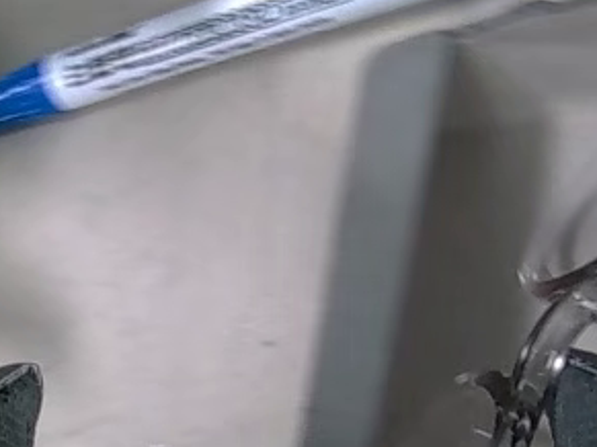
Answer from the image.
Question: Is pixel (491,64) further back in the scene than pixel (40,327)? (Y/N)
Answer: N.

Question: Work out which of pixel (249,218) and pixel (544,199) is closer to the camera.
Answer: Pixel (544,199).

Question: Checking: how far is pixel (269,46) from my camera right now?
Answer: 18.2 centimeters.

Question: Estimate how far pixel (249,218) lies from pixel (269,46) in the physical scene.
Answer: 3.9 centimeters.

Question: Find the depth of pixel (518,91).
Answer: 15.0 centimeters.

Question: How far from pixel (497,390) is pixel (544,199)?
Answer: 3.7 centimeters.

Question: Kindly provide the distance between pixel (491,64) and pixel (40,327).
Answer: 11.0 centimeters.

